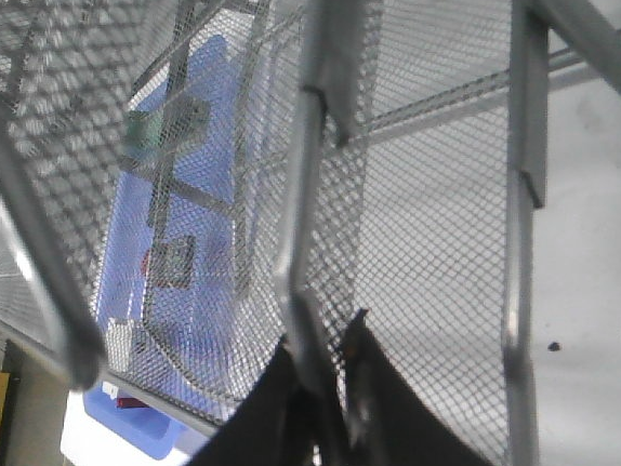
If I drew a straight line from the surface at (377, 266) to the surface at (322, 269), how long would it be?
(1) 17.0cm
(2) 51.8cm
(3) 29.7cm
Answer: 1
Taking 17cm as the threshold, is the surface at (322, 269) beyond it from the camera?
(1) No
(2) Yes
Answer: 1
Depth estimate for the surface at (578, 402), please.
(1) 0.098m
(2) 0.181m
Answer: 2
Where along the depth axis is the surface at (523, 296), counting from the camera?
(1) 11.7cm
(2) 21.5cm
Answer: 1
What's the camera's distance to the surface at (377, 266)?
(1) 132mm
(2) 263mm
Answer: 2
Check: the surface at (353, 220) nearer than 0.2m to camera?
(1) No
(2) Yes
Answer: 2
